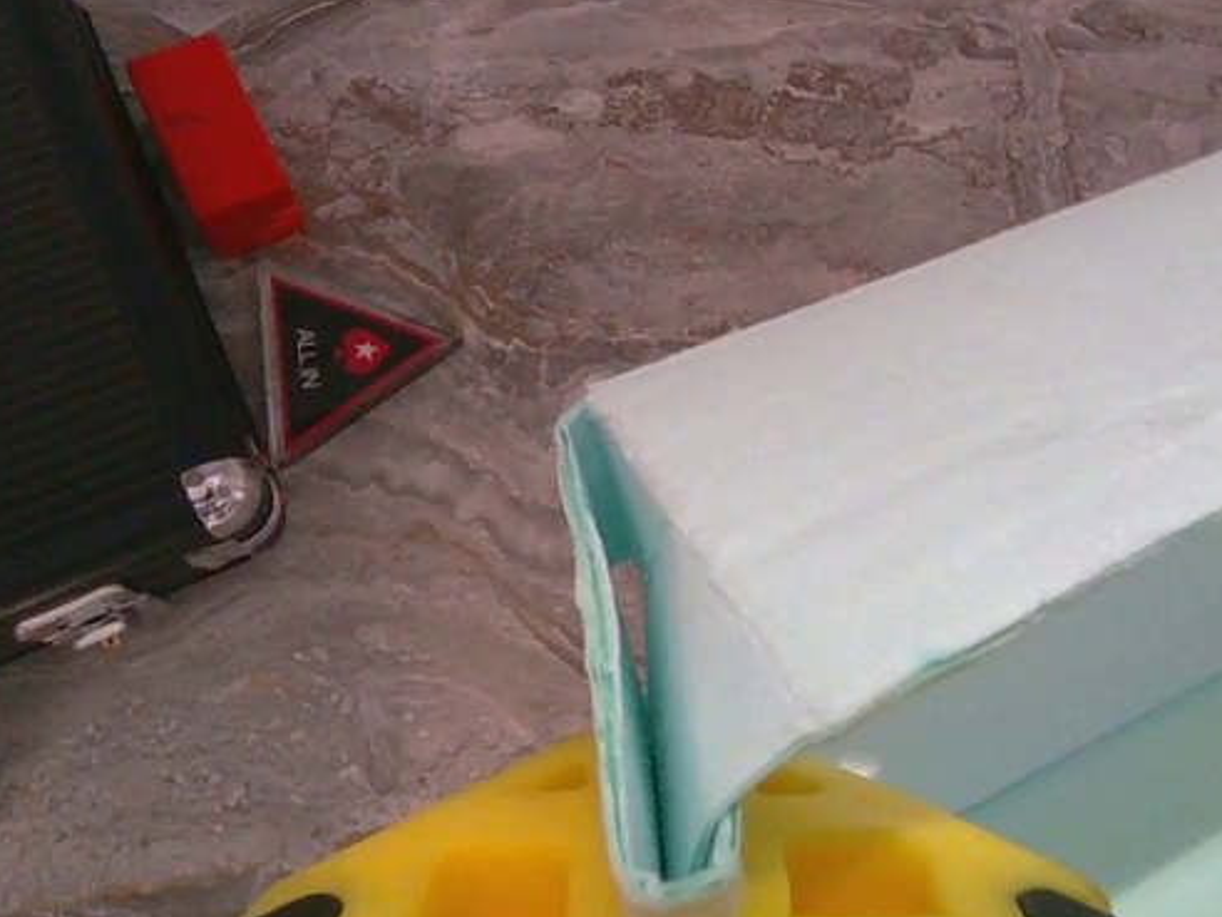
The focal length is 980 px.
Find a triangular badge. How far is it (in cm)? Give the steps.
Location: (336, 356)
Endpoints: (264, 367), (443, 356)
Apparent size = sqrt((443 - 264)**2 + (367 - 356)**2) = 179 px
Real size ~ 5.5 cm
Distance = focal length * real size / apparent size = 980 * 5.5 / 179 = 30.1 cm
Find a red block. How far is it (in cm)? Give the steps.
Location: (214, 140)
Endpoints: (171, 48), (262, 244)
Apparent size = sqrt((262 - 171)**2 + (244 - 48)**2) = 216 px
Real size ~ 6.5 cm
Distance = focal length * real size / apparent size = 980 * 6.5 / 216 = 29.5 cm
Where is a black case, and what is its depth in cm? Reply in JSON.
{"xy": [60, 463], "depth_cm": 23.1}
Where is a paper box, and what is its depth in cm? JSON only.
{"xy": [950, 518], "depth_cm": 6.8}
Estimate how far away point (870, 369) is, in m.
0.082
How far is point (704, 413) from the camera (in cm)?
7.9
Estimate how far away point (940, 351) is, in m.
0.083
